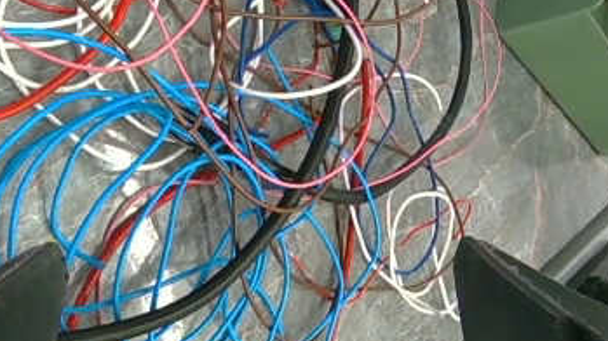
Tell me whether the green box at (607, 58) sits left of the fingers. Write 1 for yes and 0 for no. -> 0
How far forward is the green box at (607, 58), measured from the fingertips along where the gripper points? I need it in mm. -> Still 255 mm.
